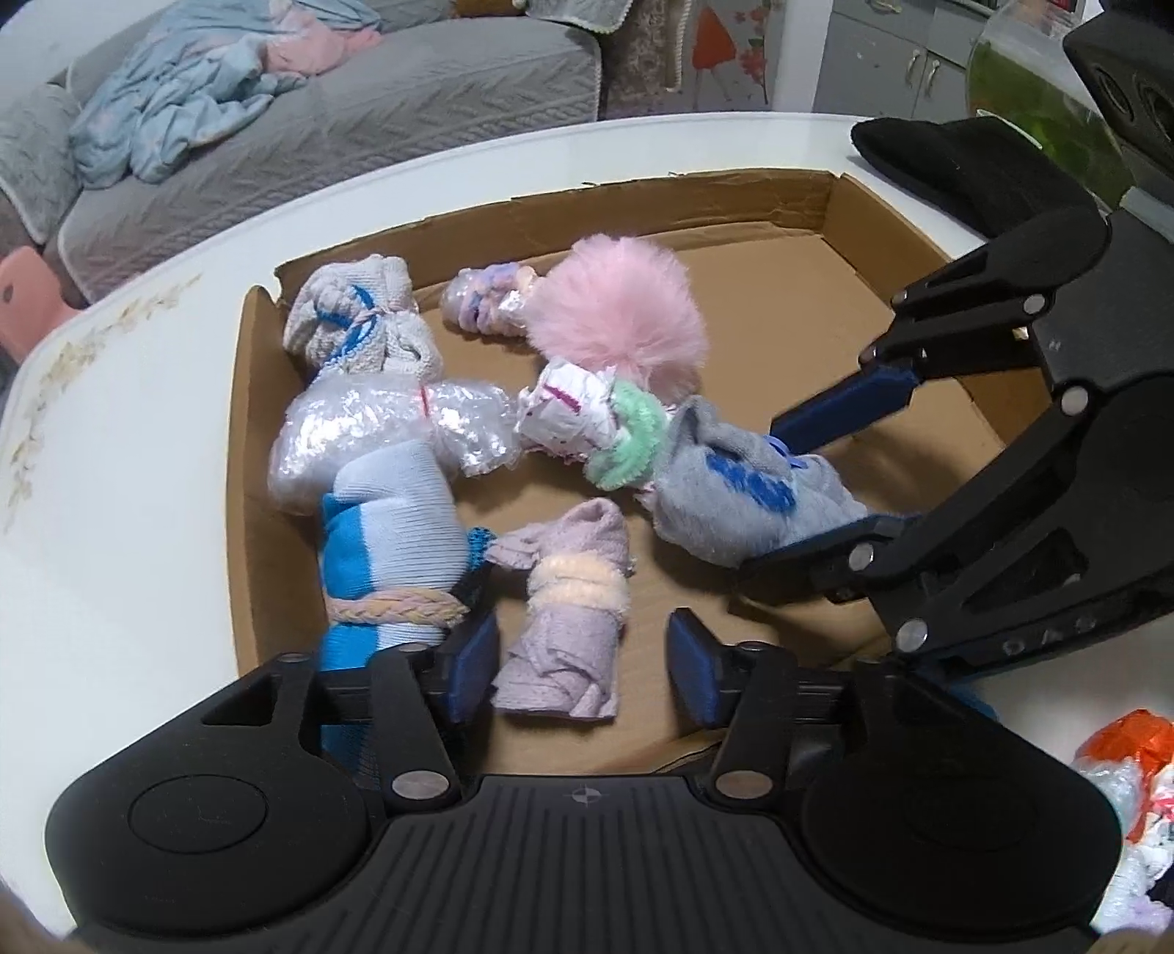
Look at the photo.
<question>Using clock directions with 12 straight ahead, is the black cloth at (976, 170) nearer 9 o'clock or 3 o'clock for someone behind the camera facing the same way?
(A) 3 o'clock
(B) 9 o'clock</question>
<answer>(A)</answer>
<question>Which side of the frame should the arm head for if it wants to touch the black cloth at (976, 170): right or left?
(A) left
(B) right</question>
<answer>(B)</answer>
